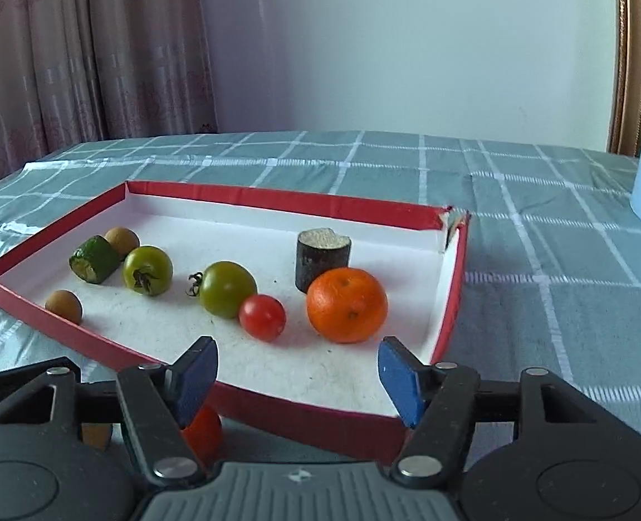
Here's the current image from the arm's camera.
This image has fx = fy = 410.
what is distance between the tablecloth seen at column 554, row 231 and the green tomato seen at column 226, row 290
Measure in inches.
11.2in
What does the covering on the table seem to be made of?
It seems to be made of woven fabric.
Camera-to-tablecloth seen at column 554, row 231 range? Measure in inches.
It's about 13.1in away.
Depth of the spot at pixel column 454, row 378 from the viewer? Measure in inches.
Roughly 3.5in.
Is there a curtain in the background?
Yes, a curtain hangs in the upper left of the background.
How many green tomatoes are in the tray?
There are two green tomatoes in the tray.
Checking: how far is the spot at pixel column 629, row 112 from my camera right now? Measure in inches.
Roughly 27.2in from the viewpoint.
